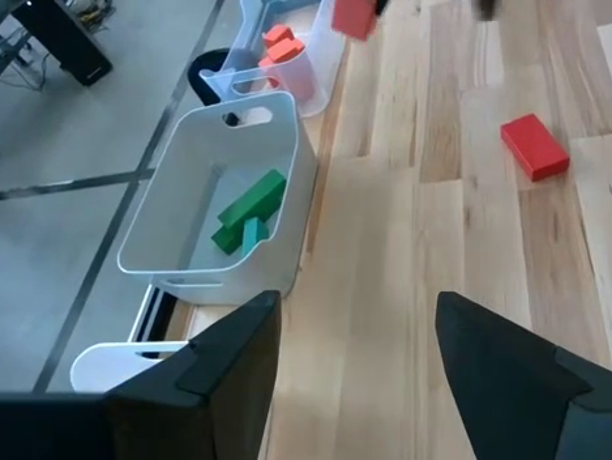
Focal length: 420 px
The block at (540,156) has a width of 0.035m.
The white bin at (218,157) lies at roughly 0.485m from the camera.
